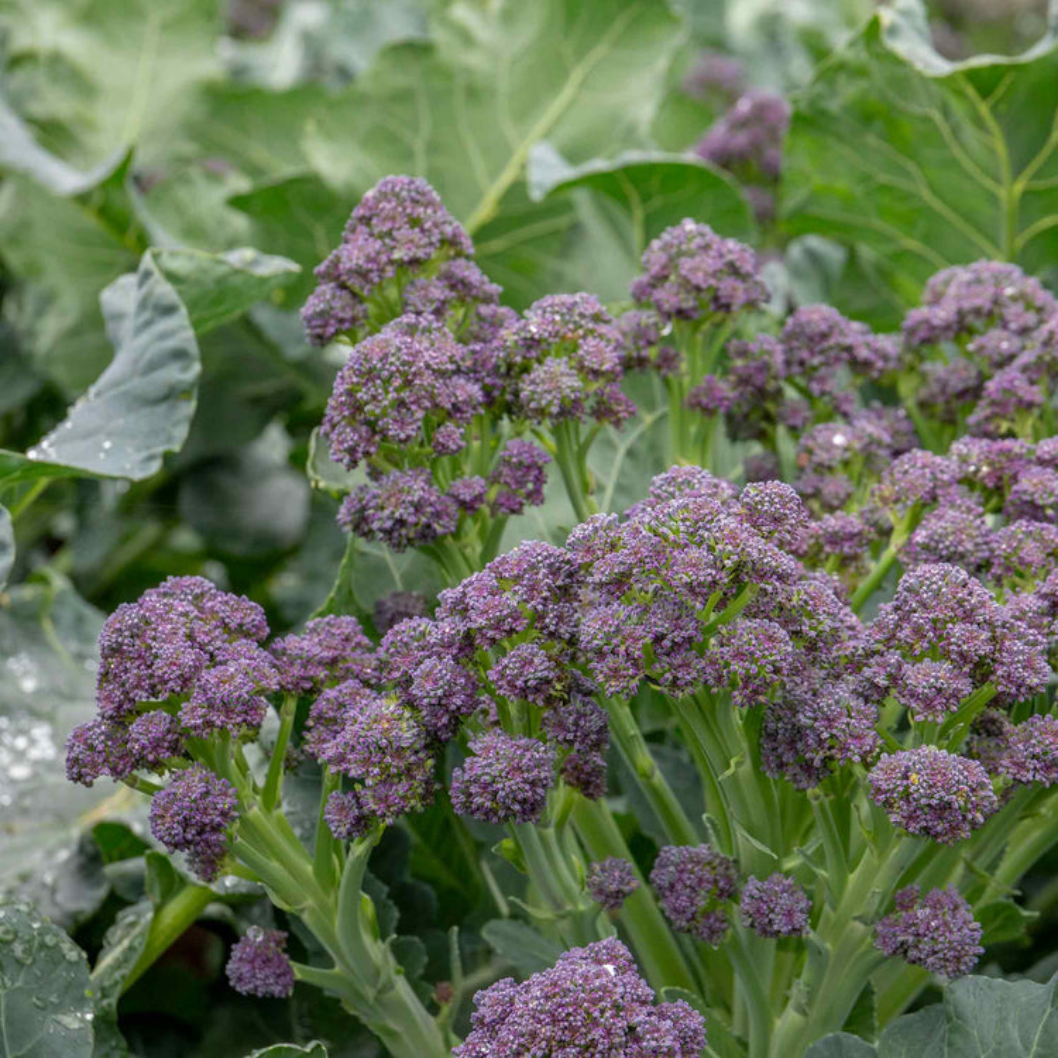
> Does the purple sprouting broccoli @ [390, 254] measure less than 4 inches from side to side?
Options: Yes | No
Yes
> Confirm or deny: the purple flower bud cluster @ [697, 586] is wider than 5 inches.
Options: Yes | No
No
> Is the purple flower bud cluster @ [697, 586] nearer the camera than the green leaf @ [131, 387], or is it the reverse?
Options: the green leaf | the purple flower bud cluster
the purple flower bud cluster
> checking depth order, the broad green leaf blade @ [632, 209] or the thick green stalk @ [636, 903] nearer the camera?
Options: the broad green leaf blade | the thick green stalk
the thick green stalk
